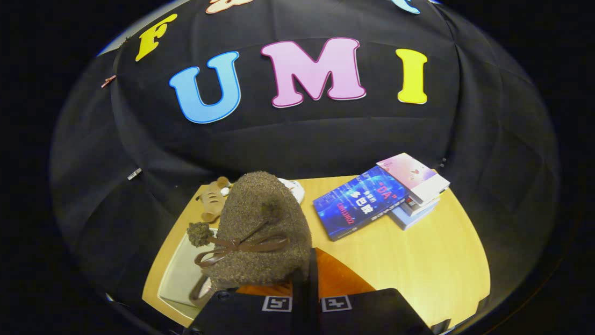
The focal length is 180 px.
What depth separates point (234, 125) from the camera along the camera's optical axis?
0.664m

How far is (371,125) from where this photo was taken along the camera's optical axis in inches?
26.03

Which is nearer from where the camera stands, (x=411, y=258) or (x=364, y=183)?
(x=411, y=258)

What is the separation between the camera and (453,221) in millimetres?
382

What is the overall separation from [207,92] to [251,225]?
0.682 meters

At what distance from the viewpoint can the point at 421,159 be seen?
784mm

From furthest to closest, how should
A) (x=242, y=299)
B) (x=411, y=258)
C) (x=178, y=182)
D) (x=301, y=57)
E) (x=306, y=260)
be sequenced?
(x=178, y=182)
(x=301, y=57)
(x=411, y=258)
(x=306, y=260)
(x=242, y=299)

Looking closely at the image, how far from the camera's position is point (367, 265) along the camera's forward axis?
0.362 metres

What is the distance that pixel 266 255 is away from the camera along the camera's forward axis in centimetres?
10.1

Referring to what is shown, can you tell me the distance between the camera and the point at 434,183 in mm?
447

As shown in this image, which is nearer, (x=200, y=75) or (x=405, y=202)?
(x=405, y=202)

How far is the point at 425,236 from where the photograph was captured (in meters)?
0.381

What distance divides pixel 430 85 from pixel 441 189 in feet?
1.732

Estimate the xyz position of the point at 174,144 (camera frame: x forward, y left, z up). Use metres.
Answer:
(0.721, 0.612, 0.140)

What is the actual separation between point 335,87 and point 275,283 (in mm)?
657

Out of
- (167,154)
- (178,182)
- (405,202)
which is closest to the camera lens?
(405,202)

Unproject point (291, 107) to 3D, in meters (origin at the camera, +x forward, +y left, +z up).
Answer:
(0.619, 0.026, 0.256)

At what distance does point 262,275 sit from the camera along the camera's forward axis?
0.088 meters

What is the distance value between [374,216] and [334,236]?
128 mm

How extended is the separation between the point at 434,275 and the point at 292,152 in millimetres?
720

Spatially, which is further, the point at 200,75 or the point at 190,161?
the point at 190,161

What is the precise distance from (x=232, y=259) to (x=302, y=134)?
633 millimetres

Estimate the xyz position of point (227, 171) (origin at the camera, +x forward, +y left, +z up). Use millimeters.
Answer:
(816, 344, -20)
